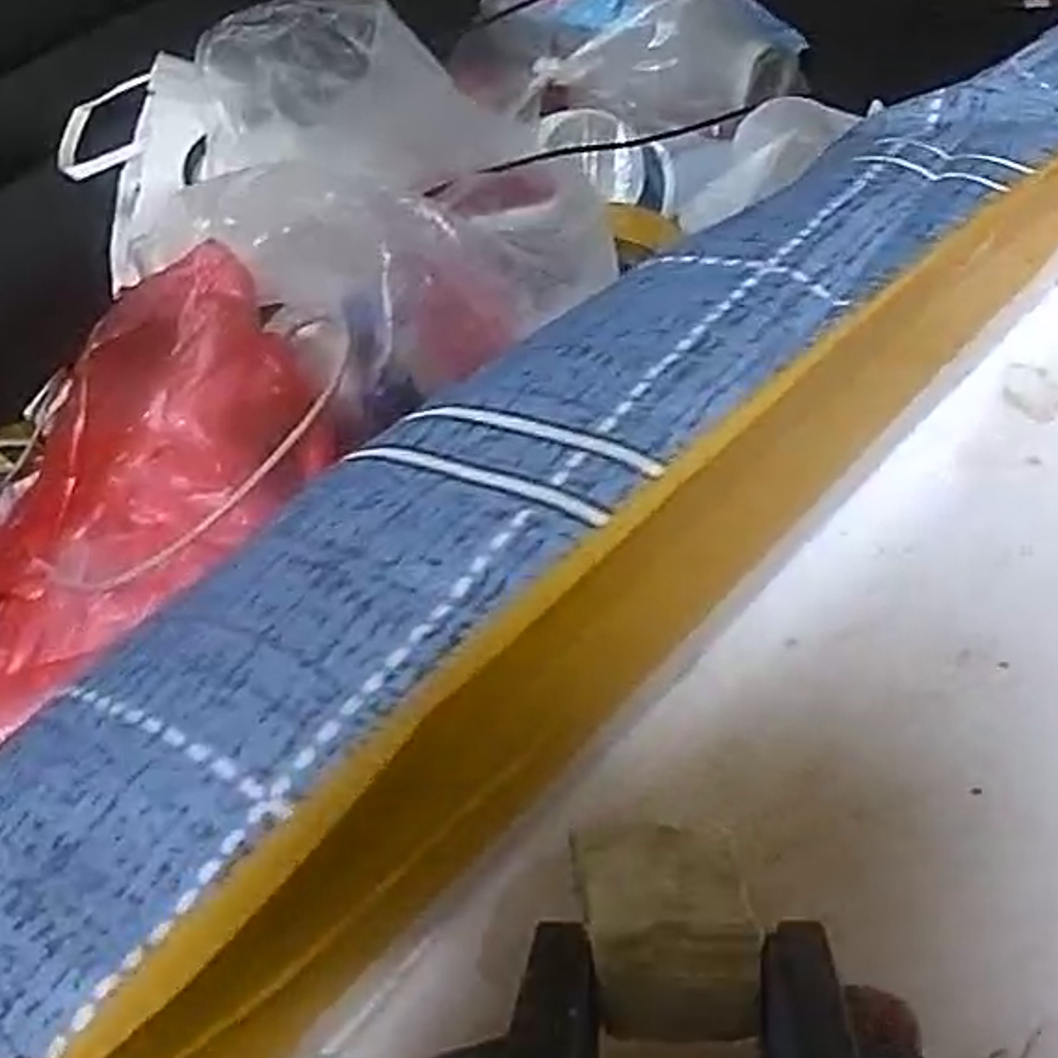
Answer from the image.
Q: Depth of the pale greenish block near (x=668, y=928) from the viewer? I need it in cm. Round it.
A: 11 cm
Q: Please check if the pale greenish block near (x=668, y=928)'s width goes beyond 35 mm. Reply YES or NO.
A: NO
